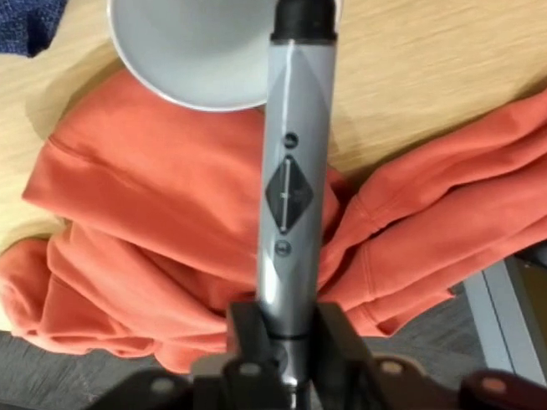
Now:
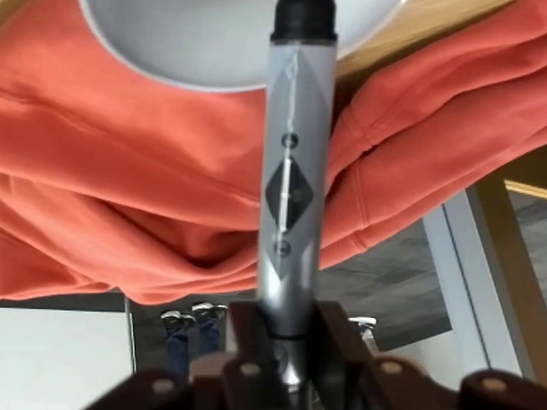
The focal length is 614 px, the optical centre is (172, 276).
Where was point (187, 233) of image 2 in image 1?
[211, 286]
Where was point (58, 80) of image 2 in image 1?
[114, 144]
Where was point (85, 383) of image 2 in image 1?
out of view
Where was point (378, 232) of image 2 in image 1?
[385, 306]
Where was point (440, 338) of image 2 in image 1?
out of view
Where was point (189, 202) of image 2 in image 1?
[213, 257]
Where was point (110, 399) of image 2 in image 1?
on the gripper
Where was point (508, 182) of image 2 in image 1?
out of view
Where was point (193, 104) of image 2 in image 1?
[218, 170]
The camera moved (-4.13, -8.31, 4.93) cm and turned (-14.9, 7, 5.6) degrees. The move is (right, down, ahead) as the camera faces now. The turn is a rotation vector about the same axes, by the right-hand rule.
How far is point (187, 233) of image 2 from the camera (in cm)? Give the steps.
Match in image 1: (211, 286)
Lens distortion: small
Without the rotation = (211, 286) rotated by (14.9, -7, -5.6) degrees = (128, 123)
Parallax in y = 123 − 233 = -110 px
Pixels from centre = 123 − 276 = -153 px
Depth = (focal length × move down − pixels from centre × move ahead) / parallax = (614 × (-8.31) − (-153) × 4.93) / (-110) = (-5102.34 − (-754.29)) / (-110) = -4348.05 / (-110) = 39.5 cm
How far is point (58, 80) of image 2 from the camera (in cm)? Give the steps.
Match in image 1: (114, 144)
Lens distortion: small
Without the rotation = (114, 144) rotated by (14.9, -7, -5.6) degrees = (4, -31)
Parallax in y = -31 − 80 = -111 px
Pixels from centre = -31 − 276 = -307 px
Depth = (focal length × move down − pixels from centre × move ahead) / parallax = (614 × (-8.31) − (-307) × 4.93) / (-111) = (-5102.34 − (-1513.51)) / (-111) = -3588.83 / (-111) = 32.3 cm
